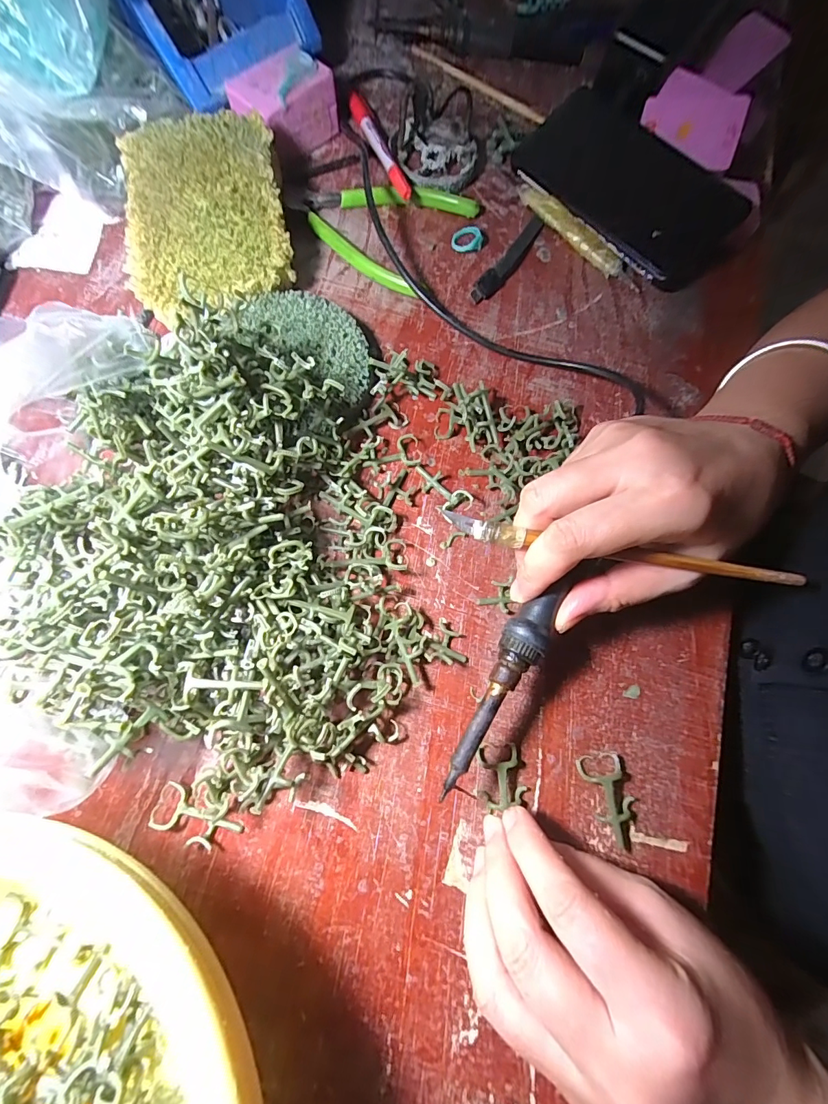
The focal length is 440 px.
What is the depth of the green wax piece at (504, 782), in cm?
22.2
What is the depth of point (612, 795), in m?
0.22
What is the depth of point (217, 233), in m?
0.27
